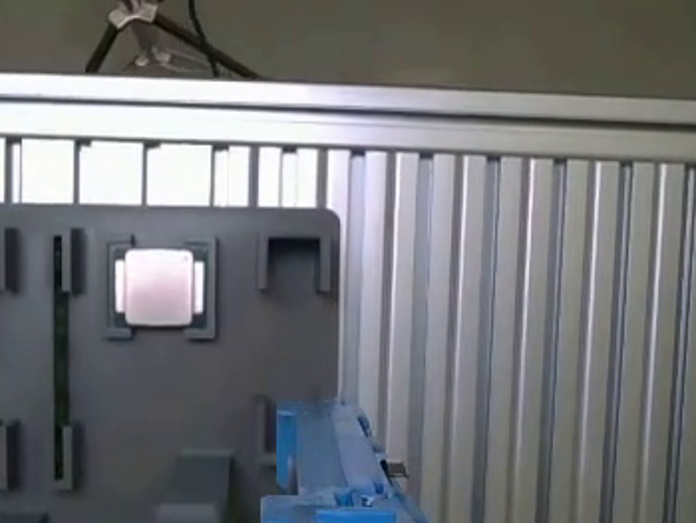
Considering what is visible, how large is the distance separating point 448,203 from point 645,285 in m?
0.130

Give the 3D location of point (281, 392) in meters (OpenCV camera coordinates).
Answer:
(-0.039, 0.076, 0.450)

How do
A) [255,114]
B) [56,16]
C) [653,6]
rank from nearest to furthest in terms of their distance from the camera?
[255,114] → [56,16] → [653,6]

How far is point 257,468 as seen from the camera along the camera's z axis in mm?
446

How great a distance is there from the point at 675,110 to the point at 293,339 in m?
0.268

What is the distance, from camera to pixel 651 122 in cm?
50.1

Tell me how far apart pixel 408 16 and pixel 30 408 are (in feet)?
3.534

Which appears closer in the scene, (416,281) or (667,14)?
(416,281)

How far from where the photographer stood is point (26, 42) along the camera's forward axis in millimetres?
1277

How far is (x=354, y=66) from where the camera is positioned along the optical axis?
4.374ft

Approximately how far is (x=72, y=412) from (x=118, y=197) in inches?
4.98

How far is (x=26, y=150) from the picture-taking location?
17.60 inches

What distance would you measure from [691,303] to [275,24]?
978 mm

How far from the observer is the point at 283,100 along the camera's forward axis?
0.470m

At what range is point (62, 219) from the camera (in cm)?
44.0

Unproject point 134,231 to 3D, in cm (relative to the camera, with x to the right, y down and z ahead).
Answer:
(-12.2, -1.7, 44.5)

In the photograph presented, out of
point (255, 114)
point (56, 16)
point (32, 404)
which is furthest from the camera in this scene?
point (56, 16)

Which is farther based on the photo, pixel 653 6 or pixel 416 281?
pixel 653 6

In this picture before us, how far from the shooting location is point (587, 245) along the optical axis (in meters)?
0.493

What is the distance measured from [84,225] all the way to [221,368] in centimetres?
11.3

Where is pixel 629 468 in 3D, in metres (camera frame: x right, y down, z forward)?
(0.170, 0.126, 0.483)

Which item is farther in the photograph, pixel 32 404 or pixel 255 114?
pixel 255 114

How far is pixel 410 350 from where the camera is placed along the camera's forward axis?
0.470m
